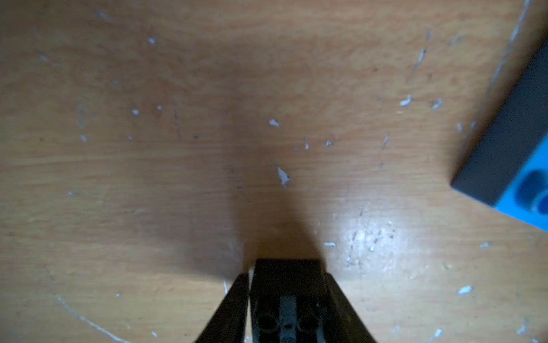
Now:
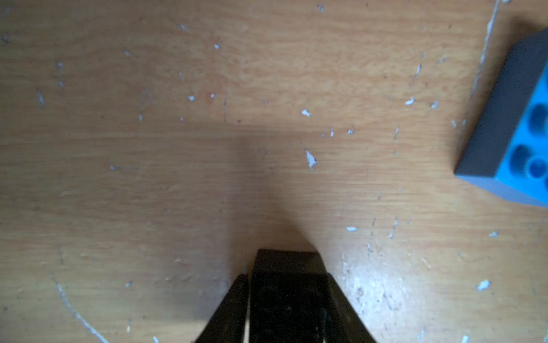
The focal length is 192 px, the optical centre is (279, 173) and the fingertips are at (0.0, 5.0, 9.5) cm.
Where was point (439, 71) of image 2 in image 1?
[450, 57]
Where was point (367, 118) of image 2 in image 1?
[349, 125]
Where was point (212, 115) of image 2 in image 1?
[164, 131]
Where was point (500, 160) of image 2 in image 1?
[505, 186]
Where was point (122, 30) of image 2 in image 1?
[29, 26]
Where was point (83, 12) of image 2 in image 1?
out of view
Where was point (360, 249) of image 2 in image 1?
[339, 262]
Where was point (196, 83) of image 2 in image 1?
[137, 92]
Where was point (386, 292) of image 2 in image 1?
[364, 297]
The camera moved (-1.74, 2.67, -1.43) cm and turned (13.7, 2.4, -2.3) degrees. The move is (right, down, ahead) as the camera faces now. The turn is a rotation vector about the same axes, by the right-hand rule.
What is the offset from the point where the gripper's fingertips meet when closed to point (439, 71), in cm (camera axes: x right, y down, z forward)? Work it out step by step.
Match in image 1: (450, 57)
Lens distortion: small
Without the rotation = (450, 57) rotated by (-13.7, -2.4, 2.3) degrees = (424, 121)
Disparity in y = 121 - 71 = 50 px
Pixels from centre = 121 - 173 = -52 px
Depth = (focal length · move down - pixels from centre · move ahead) / disparity = (192 · 2.67 - (-52) · (-1.43)) / 50 = (512.64 - 74.36) / 50 = 438.28 / 50 = 8.8 cm
Right of the camera ≈ 7.3 cm
Down from the camera ≈ -4.4 cm
Offset = (right, down, depth) - fingertips = (7.3, -4.4, 8.8) - (0.0, 5.0, 9.5) = (7.3, -9.4, -0.7) cm
Between the fingers? no
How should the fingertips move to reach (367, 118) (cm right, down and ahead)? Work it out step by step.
Match in image 1: (349, 125)
Lens distortion: small
Without the rotation = (349, 125) rotated by (-13.7, -2.4, 2.3) degrees = (339, 175)
Disparity in y = 175 - 118 = 57 px
Pixels from centre = 175 - 173 = 2 px
Depth = (focal length · move down - pixels from centre · move ahead) / disparity = (192 · 2.67 - 2 · (-1.43)) / 57 = (512.64 - (-2.86)) / 57 = 515.5 / 57 = 9.0 cm
Right of the camera ≈ 4.1 cm
Down from the camera ≈ -2.4 cm
Offset = (right, down, depth) - fingertips = (4.1, -2.4, 9.0) - (0.0, 5.0, 9.5) = (4.1, -7.4, -0.5) cm
Between the fingers? no
